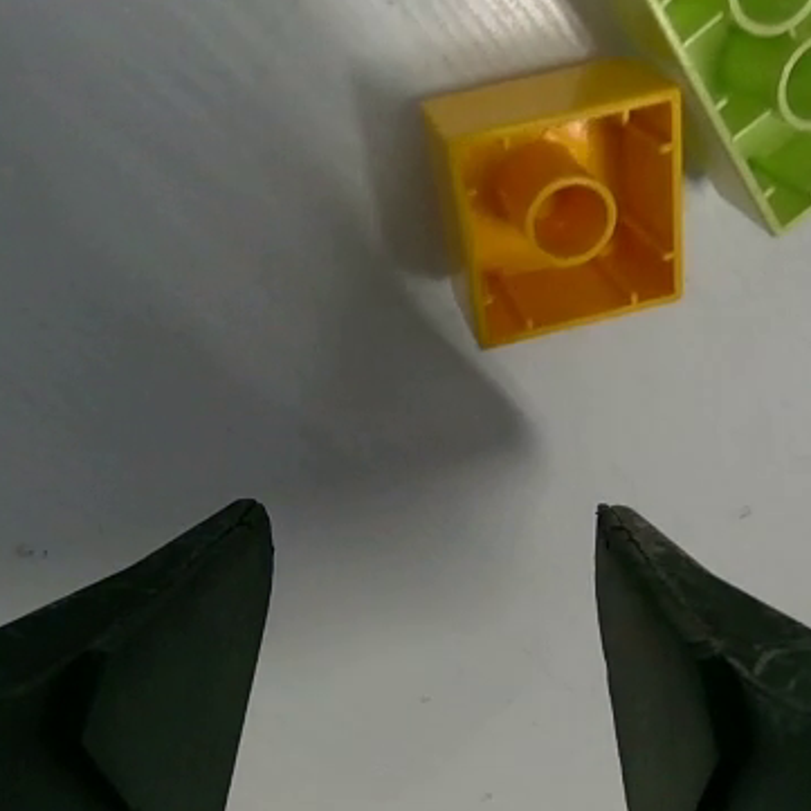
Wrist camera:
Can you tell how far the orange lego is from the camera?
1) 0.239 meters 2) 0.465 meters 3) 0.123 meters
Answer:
3
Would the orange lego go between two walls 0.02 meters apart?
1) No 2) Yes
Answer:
1
